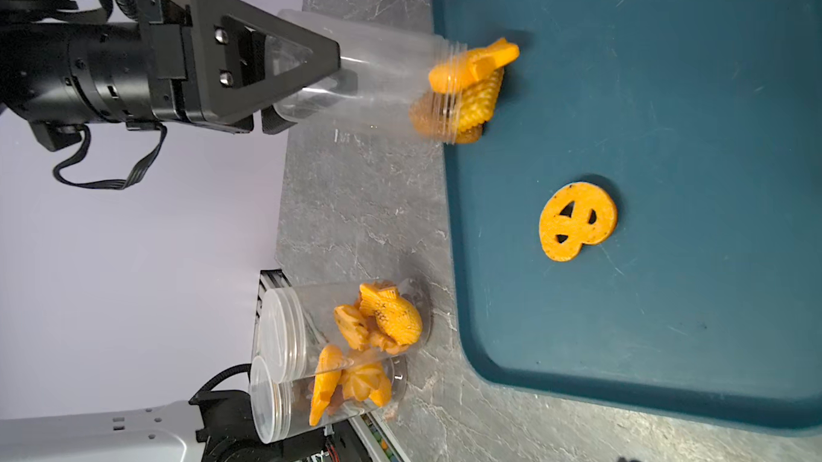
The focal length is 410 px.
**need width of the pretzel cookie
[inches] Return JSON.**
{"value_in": 1.8}

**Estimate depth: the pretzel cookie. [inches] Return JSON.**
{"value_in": 9.0}

